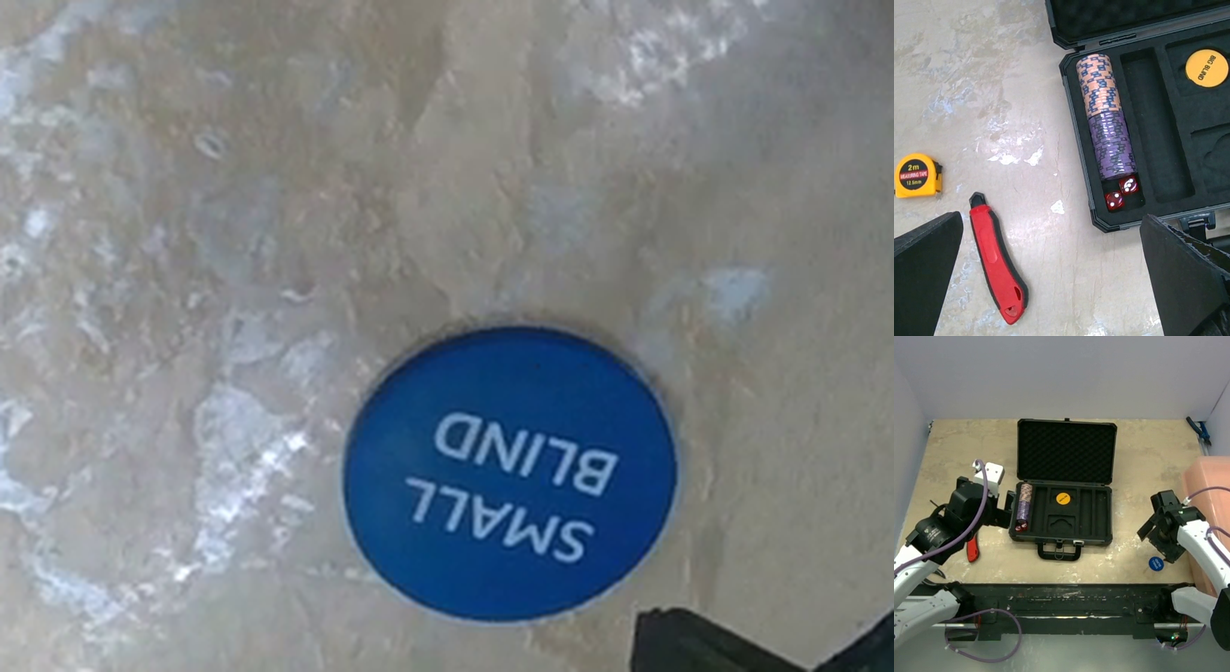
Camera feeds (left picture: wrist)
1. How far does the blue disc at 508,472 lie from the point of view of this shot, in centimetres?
19.4
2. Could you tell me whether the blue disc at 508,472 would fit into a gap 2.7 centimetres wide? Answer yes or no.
no
